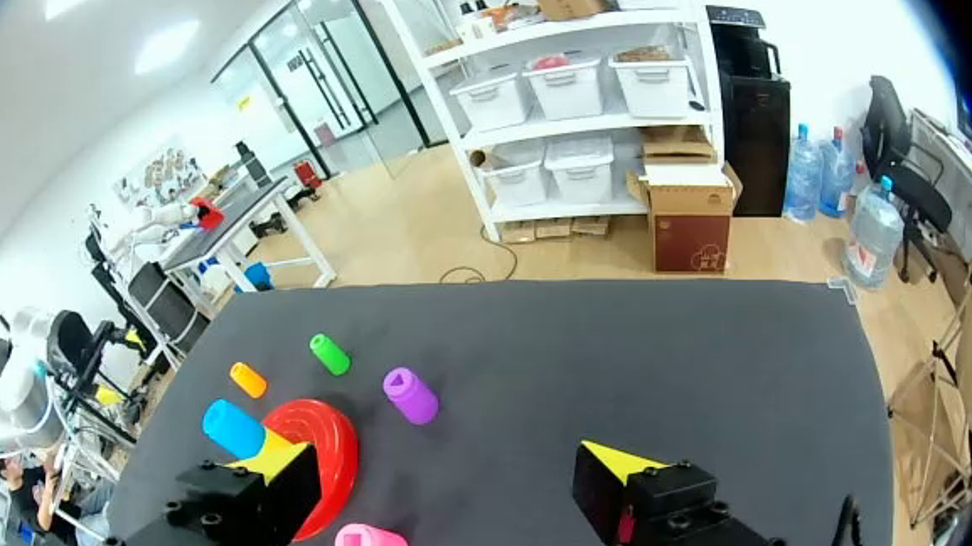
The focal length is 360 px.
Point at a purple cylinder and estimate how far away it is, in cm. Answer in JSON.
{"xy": [405, 386], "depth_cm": 31.4}
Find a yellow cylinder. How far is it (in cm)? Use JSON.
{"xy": [245, 376], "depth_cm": 45.3}
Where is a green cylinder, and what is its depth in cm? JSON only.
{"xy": [334, 359], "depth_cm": 41.6}
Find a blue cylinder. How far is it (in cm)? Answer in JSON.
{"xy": [229, 427], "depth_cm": 27.5}
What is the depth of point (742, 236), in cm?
122.8
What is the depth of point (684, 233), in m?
1.08
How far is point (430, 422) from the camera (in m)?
0.34
